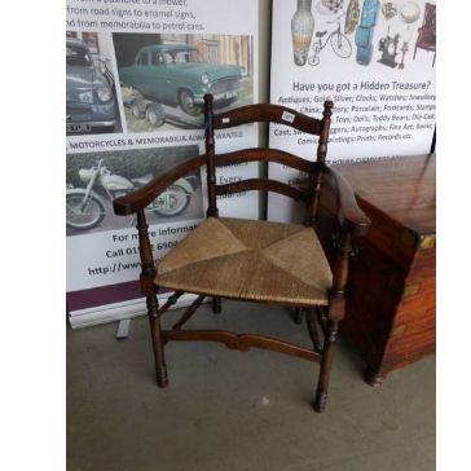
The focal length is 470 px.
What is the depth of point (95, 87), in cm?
150.5
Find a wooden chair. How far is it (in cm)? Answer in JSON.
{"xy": [251, 247], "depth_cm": 150.1}
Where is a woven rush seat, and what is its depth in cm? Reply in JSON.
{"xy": [250, 263], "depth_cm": 142.0}
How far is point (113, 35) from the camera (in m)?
1.451
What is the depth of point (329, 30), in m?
1.623
